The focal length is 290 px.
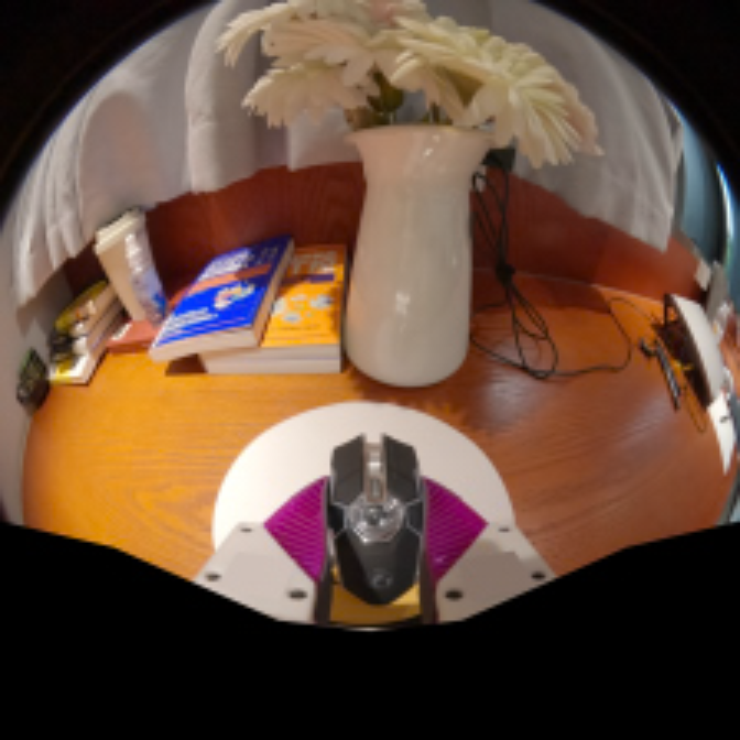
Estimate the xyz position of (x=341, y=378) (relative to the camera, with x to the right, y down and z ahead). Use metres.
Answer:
(-0.028, 0.009, 0.281)

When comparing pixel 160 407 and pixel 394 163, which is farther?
pixel 160 407

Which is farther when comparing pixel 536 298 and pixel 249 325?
pixel 536 298

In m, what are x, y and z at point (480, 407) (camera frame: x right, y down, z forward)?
(0.102, 0.036, 0.254)

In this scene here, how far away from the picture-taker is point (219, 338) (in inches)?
9.71

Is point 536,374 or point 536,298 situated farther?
point 536,298

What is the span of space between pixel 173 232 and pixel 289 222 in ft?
0.675

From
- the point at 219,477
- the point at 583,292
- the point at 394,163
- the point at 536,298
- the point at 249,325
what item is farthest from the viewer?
the point at 583,292

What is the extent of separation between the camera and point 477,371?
28.4cm

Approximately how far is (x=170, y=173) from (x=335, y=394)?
1.202 feet

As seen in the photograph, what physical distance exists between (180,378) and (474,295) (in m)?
0.396

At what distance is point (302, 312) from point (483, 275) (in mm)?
297

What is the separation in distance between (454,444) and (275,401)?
0.166 m

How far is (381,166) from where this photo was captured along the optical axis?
0.505ft

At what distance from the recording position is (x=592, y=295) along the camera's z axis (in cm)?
40.6

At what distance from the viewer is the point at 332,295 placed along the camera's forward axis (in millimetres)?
309

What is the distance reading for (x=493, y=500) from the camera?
0.626 feet

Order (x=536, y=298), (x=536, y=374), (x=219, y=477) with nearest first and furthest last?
(x=219, y=477)
(x=536, y=374)
(x=536, y=298)

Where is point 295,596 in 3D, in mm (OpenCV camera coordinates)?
(-22, 67, 63)

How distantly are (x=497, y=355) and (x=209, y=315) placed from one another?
1.021 feet

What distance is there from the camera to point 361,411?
0.251 meters

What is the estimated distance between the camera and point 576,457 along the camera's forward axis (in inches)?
8.29

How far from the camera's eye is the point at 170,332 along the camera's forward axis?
0.264 metres
